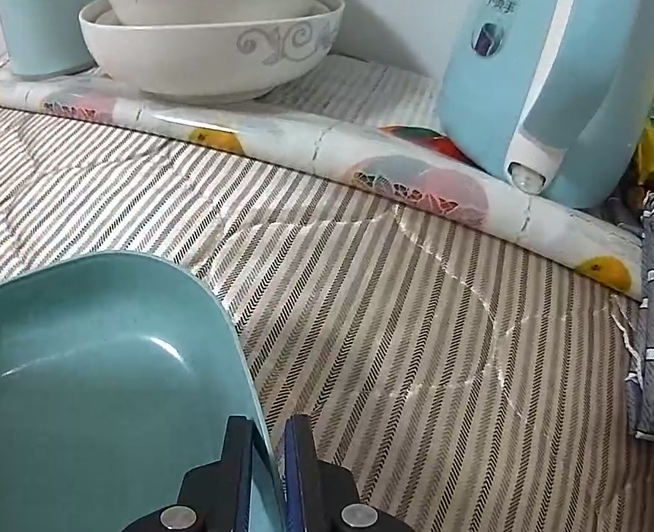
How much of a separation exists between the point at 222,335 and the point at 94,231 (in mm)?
137

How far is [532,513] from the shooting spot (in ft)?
0.520

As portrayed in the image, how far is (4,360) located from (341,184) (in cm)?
20.4

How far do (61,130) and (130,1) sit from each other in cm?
11.7

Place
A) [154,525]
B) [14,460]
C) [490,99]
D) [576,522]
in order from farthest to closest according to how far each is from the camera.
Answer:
1. [490,99]
2. [576,522]
3. [14,460]
4. [154,525]

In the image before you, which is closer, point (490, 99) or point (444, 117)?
point (490, 99)

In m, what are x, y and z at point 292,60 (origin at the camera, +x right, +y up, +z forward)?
(-0.019, 0.132, 0.266)

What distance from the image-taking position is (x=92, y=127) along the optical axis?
0.290m

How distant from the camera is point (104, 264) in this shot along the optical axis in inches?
5.57

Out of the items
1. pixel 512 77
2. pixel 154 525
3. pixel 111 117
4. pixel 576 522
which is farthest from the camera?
pixel 111 117

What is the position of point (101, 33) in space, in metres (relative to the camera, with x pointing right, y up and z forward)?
(-0.134, 0.150, 0.229)

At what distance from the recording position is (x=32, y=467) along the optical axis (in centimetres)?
12.7

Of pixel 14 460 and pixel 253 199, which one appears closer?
pixel 14 460

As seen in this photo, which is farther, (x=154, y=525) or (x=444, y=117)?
(x=444, y=117)

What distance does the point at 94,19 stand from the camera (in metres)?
0.269

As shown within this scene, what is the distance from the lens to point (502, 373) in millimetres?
200

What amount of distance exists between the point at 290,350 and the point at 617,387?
0.582 ft

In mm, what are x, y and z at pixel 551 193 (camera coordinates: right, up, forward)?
(140, 47, 254)

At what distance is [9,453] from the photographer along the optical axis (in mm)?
128

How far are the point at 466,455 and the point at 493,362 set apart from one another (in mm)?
50

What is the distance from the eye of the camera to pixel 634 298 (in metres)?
0.231

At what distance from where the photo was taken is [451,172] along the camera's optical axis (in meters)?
0.242

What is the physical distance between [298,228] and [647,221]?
207 mm
